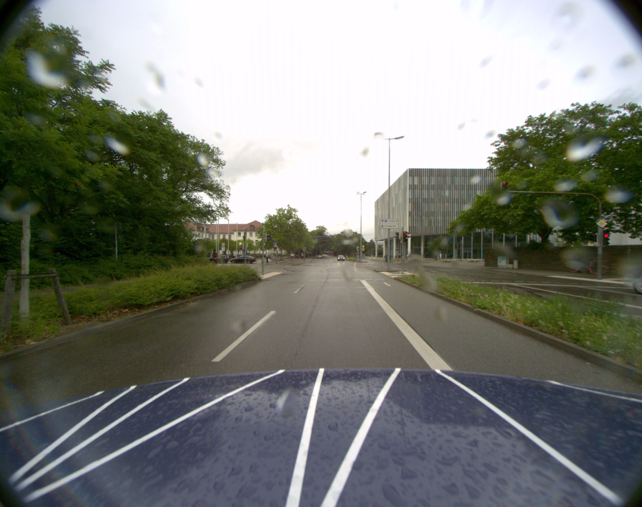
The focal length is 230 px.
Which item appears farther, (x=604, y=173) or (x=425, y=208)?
(x=425, y=208)

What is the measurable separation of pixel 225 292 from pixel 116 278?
6.38 m

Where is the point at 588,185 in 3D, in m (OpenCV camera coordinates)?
(18.50, -4.90, 15.66)

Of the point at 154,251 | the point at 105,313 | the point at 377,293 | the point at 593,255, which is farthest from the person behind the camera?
the point at 593,255

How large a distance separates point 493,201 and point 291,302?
80.6 ft

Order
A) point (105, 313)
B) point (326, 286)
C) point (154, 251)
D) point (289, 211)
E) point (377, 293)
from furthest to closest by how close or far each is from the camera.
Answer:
point (289, 211)
point (154, 251)
point (326, 286)
point (377, 293)
point (105, 313)

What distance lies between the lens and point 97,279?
10.7 metres

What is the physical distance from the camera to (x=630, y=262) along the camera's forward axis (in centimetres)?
1644

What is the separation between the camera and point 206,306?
741 cm

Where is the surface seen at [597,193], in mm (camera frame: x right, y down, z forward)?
(19841, -4488, 16254)

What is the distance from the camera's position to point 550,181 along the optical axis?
18.2 metres

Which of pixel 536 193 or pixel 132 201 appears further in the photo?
pixel 536 193

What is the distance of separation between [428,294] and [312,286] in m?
5.55

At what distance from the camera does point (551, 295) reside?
9.33 meters

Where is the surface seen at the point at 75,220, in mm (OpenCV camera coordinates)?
(-14846, -2128, 13543)

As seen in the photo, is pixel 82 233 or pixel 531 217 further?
pixel 531 217

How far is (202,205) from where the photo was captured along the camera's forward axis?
32.0 m

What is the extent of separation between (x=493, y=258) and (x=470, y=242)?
1689 inches

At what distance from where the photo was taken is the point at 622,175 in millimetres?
19002

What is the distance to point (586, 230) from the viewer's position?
2012cm

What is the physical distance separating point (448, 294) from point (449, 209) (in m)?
71.4

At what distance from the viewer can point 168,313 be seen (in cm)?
639

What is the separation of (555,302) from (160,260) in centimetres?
1860
